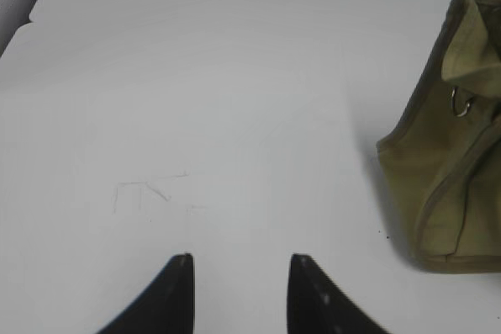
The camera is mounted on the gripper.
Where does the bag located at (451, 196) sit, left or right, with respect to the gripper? right
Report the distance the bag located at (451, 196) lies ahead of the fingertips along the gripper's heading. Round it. 12 centimeters
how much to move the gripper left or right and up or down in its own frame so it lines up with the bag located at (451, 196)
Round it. right 12 centimeters, then down 2 centimeters
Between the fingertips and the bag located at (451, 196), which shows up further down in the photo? the fingertips
